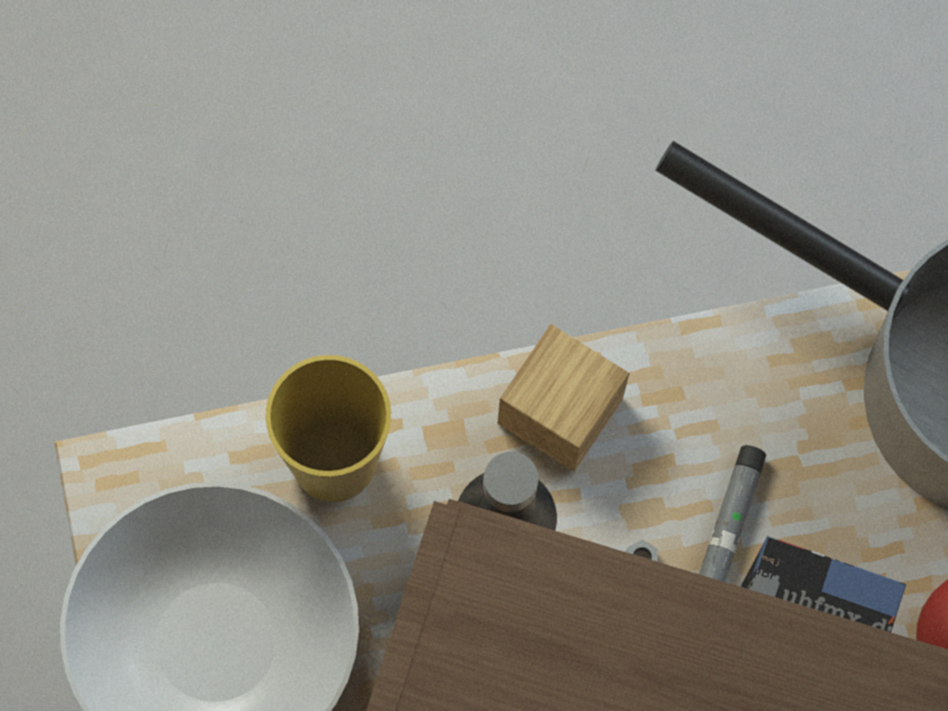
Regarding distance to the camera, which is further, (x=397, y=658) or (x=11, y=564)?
(x=11, y=564)

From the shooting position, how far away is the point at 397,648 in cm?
137.2

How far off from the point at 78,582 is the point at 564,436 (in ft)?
1.02

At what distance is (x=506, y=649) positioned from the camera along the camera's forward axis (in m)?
1.37

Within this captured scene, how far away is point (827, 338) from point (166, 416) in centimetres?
79.0

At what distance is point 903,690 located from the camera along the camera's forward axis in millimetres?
1371

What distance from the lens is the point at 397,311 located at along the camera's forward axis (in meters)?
2.39

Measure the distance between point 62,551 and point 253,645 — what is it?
2.220 ft

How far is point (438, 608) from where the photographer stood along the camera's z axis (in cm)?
137.9

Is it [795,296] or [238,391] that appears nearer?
[795,296]

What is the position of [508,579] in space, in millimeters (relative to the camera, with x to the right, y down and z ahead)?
(18, 115, 1384)

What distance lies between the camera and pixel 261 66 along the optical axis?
2457 mm

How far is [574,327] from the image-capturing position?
2389mm

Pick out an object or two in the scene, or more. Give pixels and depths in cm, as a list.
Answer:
- block [562, 397]: 167.4 cm
- cup [330, 425]: 172.3 cm

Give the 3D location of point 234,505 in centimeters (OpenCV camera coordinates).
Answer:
(-14.9, 9.3, 167.2)

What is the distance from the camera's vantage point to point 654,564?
54.65 inches

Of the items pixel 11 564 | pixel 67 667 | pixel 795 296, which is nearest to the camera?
pixel 67 667

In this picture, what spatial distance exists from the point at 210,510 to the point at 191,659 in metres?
0.09
